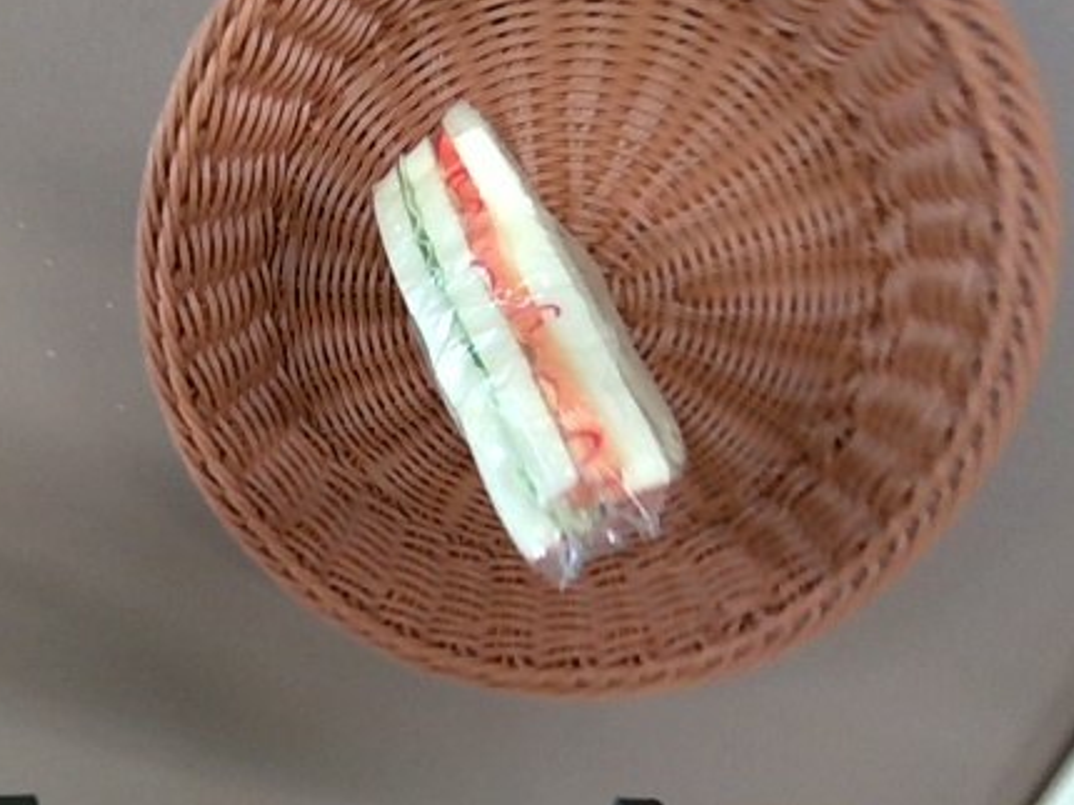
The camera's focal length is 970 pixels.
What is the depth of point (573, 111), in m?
0.331
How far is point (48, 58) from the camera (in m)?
0.359
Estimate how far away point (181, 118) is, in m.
0.310
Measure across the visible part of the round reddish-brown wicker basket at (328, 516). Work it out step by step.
Physical size ≈ 29.0 cm
Opposite edges: (138, 291), (1050, 291)
Size in pixels = 1050 − 138 = 912 px
